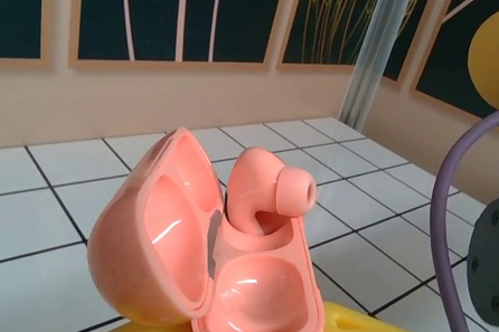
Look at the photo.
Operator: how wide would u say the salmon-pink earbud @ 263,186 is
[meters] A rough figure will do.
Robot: 0.02 m
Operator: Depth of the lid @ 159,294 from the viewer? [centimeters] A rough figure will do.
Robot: 6 cm
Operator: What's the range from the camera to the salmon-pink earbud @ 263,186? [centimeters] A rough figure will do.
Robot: 10 cm
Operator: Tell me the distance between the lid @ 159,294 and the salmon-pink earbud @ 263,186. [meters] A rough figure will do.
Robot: 0.05 m
